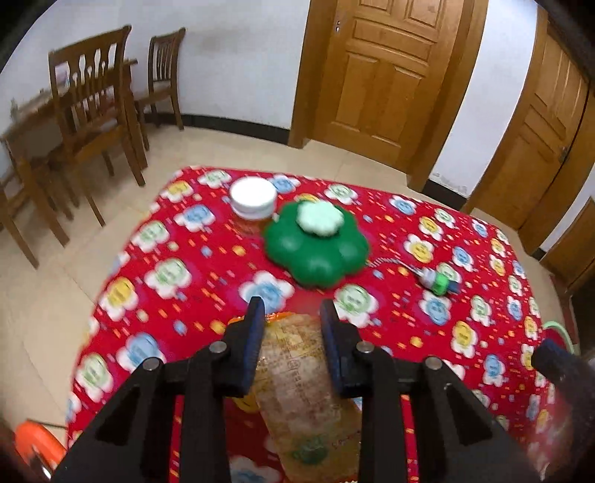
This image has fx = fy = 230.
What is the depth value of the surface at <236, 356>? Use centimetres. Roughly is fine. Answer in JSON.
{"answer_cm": 7}
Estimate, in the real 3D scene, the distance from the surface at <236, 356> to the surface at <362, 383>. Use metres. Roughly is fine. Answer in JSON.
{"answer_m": 0.04}
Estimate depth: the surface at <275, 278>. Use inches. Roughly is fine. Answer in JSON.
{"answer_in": 7}
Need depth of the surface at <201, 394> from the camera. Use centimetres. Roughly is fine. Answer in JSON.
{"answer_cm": 5}
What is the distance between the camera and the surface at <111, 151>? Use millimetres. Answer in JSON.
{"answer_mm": 1330}
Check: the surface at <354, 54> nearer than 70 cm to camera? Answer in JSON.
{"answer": false}
